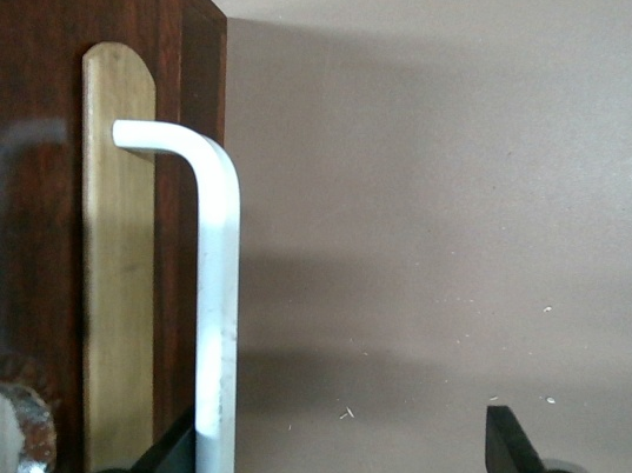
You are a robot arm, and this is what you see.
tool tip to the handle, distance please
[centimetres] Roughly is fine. roughly 11 centimeters
